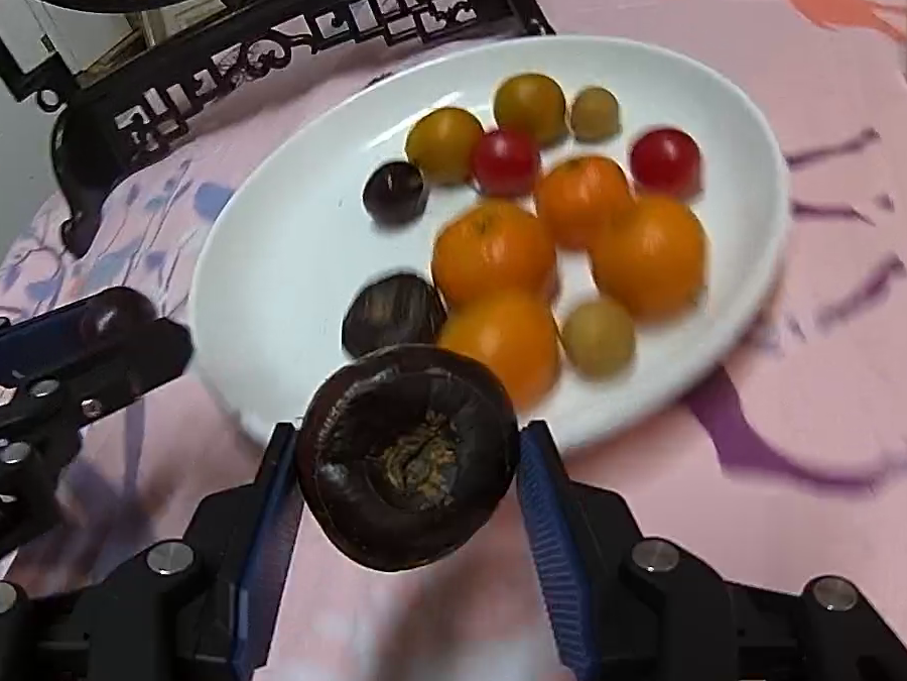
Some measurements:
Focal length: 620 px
**The plate at column 292, row 245 would linger in the frame longest under a pan in which direction, left or right?**
Left

**If something struck the plate at column 292, row 245 on its right as seen in the photo, would the plate at column 292, row 245 move toward the edge or the middle of the frame?**
The edge

